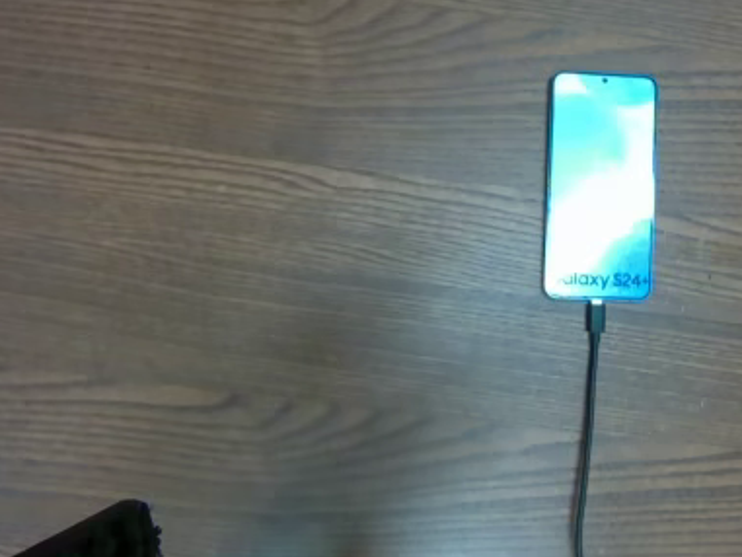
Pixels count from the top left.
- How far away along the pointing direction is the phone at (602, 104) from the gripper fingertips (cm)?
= 38.8
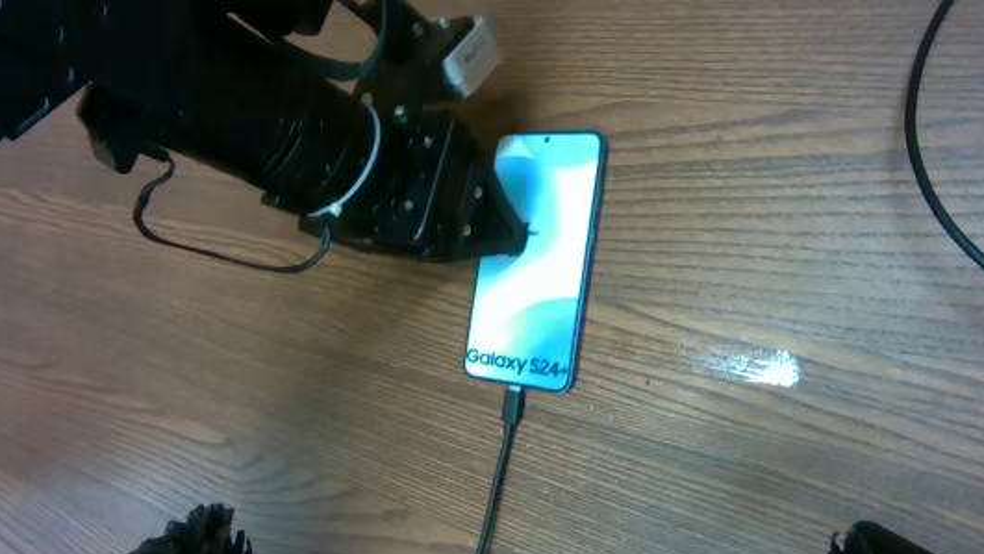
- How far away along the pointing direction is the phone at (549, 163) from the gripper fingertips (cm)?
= 30.9
